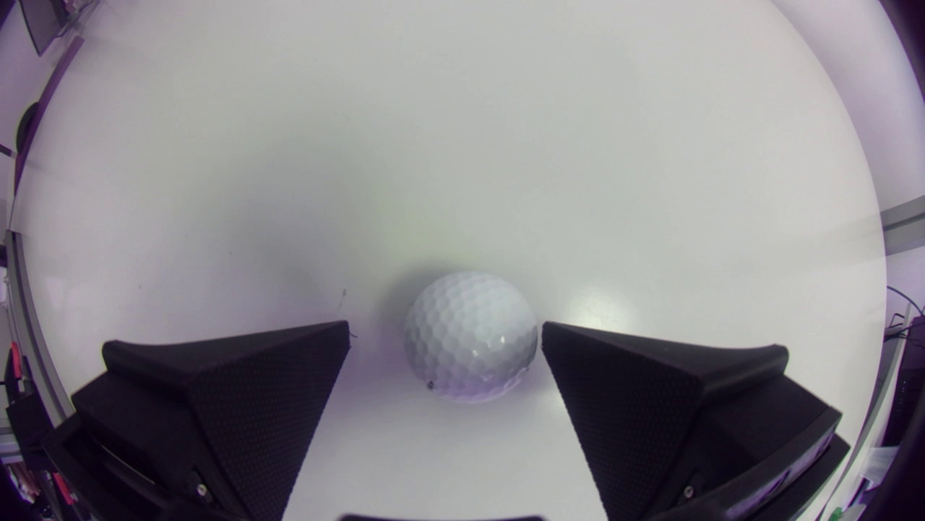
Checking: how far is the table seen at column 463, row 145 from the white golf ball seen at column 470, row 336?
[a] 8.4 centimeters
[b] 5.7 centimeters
[a] 8.4 centimeters
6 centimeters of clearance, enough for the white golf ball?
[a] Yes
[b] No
[a] Yes
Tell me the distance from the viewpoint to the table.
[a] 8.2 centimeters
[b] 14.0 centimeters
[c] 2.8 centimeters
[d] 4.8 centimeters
[b] 14.0 centimeters
